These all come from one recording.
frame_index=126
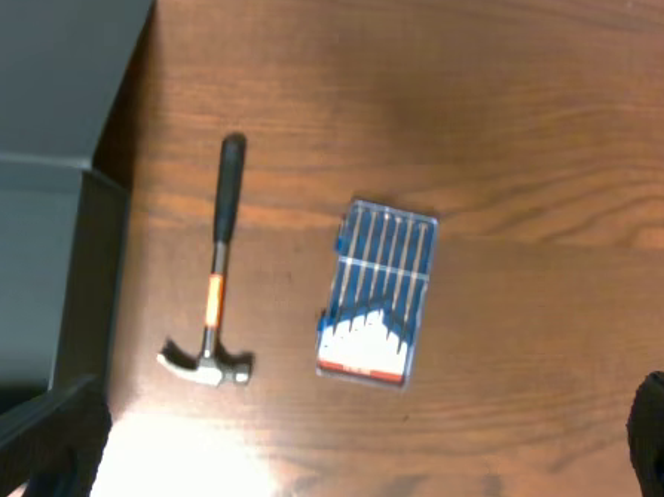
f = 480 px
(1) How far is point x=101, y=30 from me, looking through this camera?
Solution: 347 mm
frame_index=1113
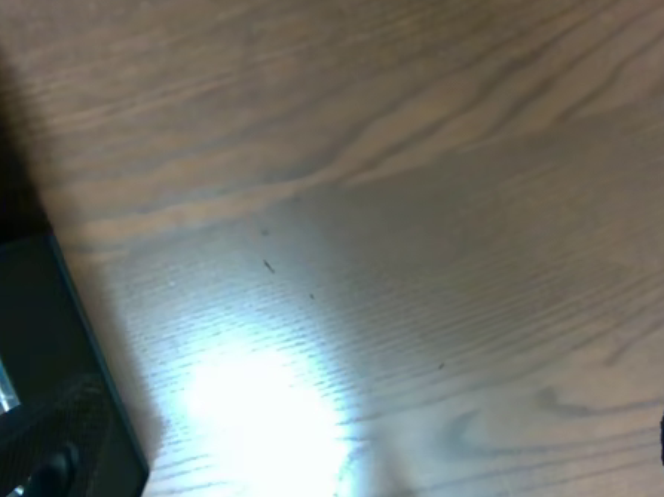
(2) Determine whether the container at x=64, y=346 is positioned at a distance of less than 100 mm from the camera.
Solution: no
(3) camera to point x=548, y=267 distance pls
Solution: 331 mm
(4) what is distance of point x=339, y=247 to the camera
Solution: 315 mm
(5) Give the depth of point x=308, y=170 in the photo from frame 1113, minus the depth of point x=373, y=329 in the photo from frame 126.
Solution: -69 mm
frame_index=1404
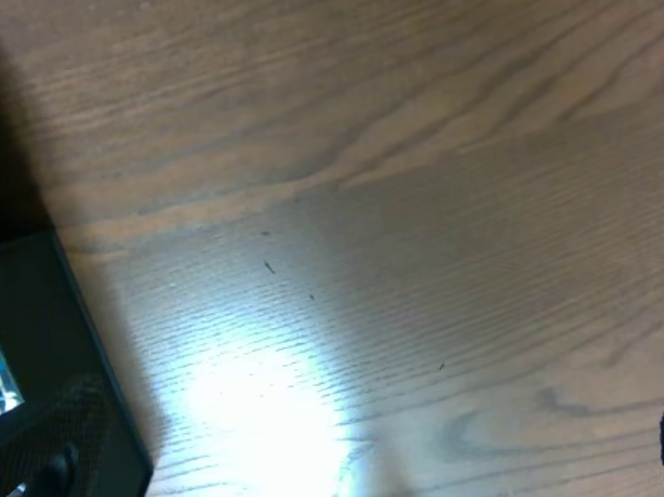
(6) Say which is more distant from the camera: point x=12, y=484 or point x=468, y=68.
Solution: point x=468, y=68
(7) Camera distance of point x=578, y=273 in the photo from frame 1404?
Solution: 335 mm
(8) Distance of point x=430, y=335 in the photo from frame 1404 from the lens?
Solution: 334 mm
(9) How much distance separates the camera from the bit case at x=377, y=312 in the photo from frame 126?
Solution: 373 mm
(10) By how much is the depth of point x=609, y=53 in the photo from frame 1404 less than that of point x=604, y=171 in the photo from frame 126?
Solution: 104 mm
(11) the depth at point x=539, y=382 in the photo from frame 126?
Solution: 385 mm
